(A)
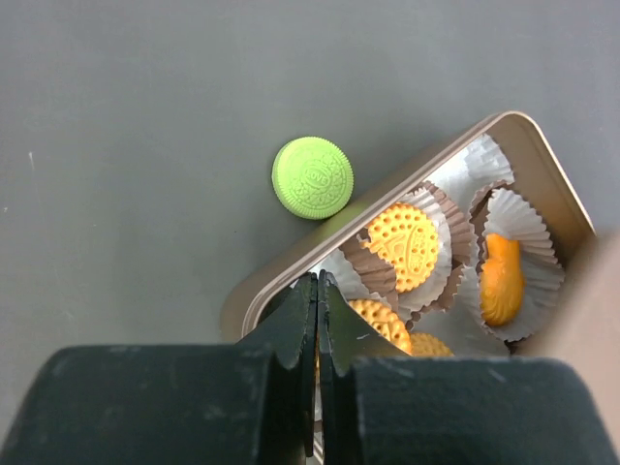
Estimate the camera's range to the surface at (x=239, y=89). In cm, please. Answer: 19.6 cm.
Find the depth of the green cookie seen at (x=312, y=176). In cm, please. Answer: 20.1 cm.
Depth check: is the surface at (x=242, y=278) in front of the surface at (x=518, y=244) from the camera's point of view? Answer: Yes.
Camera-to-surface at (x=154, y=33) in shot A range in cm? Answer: 18.2 cm.
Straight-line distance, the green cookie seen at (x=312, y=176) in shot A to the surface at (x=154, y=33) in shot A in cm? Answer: 10.4 cm.
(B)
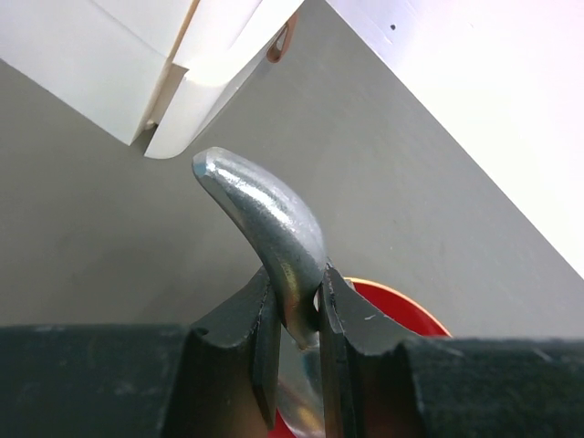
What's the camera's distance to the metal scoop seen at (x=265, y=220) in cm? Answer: 9.4 cm.
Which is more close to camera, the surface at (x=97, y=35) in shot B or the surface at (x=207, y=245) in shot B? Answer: The surface at (x=97, y=35) in shot B.
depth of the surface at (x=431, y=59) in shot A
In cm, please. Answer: 24.7 cm.
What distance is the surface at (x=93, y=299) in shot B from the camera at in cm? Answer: 17.6 cm.
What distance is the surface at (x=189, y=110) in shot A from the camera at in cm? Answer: 18.5 cm.
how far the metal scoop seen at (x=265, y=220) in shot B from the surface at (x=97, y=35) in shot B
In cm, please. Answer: 13.8 cm.
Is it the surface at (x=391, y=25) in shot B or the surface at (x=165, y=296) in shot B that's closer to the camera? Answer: The surface at (x=165, y=296) in shot B.
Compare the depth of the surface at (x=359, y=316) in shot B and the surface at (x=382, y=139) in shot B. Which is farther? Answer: The surface at (x=382, y=139) in shot B.
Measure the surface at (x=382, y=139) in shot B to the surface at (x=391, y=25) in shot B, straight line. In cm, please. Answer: 15.8 cm.
